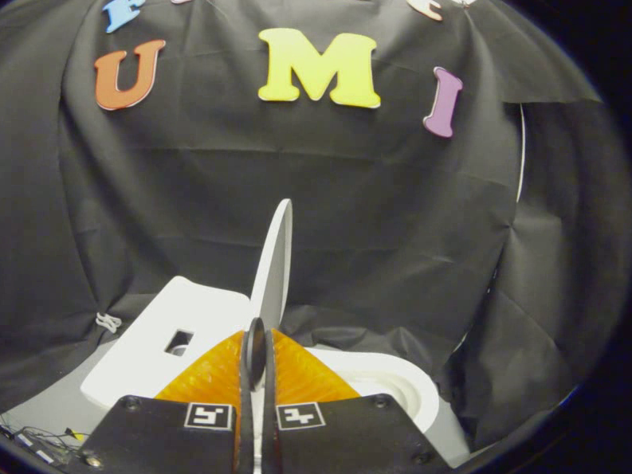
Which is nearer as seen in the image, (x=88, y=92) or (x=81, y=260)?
(x=88, y=92)

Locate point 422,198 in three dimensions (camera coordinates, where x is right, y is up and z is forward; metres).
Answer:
(0.374, 0.145, 0.823)

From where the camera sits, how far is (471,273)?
82.3 cm

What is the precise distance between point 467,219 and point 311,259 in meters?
0.605

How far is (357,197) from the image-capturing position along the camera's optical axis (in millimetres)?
815

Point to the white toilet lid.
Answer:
(277, 261)

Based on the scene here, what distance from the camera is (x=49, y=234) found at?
0.669 meters

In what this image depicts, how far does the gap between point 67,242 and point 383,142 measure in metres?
1.419

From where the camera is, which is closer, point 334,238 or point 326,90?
point 326,90

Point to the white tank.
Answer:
(166,325)

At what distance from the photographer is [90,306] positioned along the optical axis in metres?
1.002

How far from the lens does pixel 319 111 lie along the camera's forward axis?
0.671m

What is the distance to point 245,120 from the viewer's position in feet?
2.219

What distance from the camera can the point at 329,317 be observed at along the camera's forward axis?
1097 mm

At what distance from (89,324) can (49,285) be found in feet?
1.540

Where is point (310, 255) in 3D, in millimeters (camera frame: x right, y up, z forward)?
(-19, -75, 919)

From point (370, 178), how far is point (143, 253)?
96.6cm

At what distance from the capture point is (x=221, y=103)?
0.643 m
